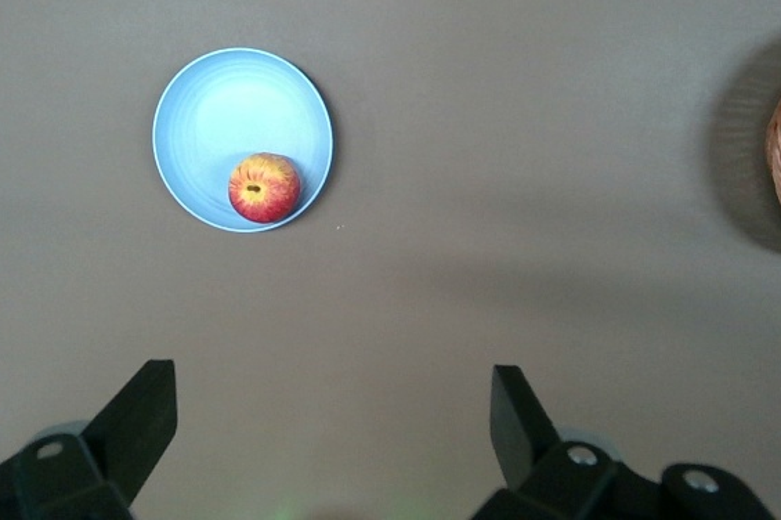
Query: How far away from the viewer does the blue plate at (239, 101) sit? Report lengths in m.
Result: 0.592 metres
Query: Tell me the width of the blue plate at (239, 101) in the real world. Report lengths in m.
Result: 0.197 metres
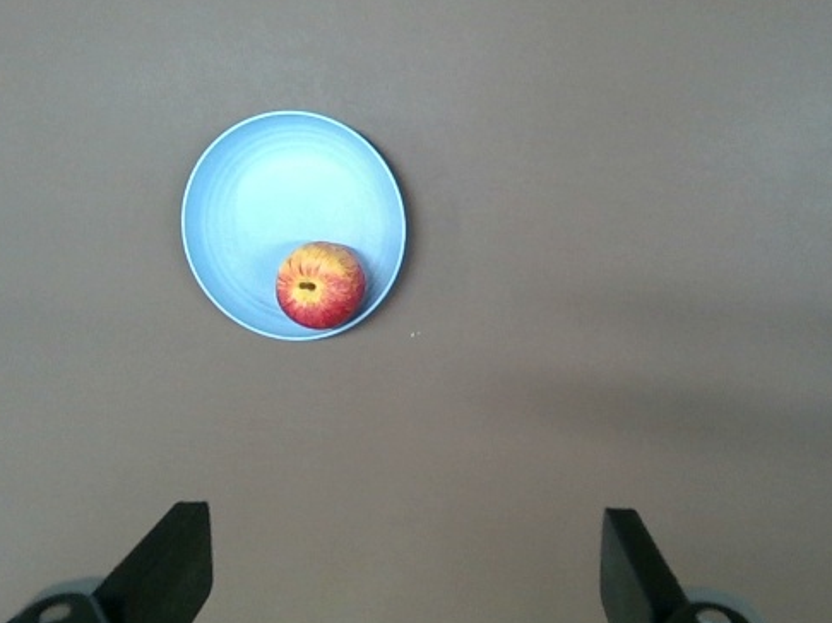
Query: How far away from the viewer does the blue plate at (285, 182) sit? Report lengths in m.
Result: 0.589 metres
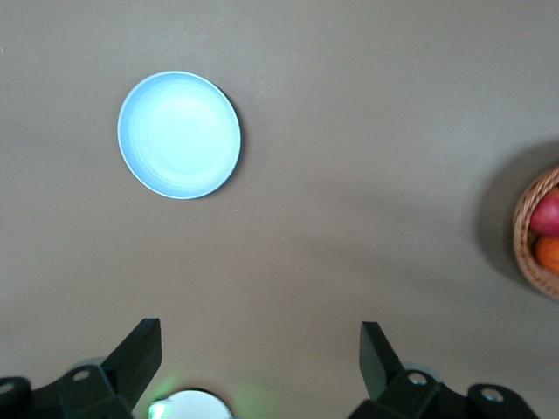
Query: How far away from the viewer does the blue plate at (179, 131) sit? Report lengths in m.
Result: 0.552 metres
